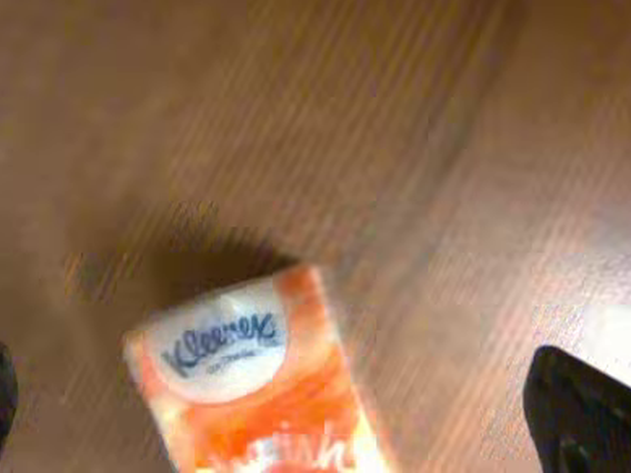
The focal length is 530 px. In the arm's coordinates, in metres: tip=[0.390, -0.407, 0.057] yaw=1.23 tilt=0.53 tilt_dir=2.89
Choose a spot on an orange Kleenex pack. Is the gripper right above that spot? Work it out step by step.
Orange Kleenex pack: at (248, 374)
Spot straight below the gripper: (280, 317)
Gap right in the picture ≈ -0.009 m
Gap up in the picture ≈ -0.017 m
Picture right, in the arm's axes = (cos(yaw), sin(yaw)) = (cos(1.23), sin(1.23)) = (0.334, 0.942)
Picture up, in the arm's axes = (-sin(yaw), cos(yaw)) = (-0.942, 0.334)
Move = gap right * picture right + gap up * picture up = -0.009 * (0.334, 0.942) + (-0.017) * (-0.942, 0.334) = (0.013, -0.014) m
Goal = tip + move = (0.390, -0.407) + (0.013, -0.014) = (0.403, -0.421) m
Distance to move = sqrt(0.013^2 + (-0.014)^2) = 0.019 m
Lined up (within 0.02 m)? 0.019 < 0.02, so yes
